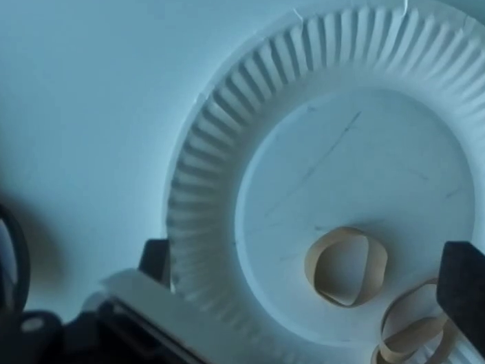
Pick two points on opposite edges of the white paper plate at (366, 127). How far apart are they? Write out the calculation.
Actual span: about 16.0 cm
Edge pixels: (265, 29), (409, 285)
Span in the image = sqrt((409 - 265)^2 + (285 - 29)^2) = 294 px
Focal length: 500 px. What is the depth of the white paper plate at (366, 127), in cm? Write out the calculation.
Depth = focal length * actual span / span in the image = 500 * 16.0 / 294 = 27.2 cm
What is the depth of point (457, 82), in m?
0.27
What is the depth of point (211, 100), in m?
0.25
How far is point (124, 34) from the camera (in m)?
0.23
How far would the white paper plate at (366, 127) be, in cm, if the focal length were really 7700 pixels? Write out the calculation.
Depth = focal length * actual span / span in the image = 7700 * 16.0 / 294 = 419.0 cm
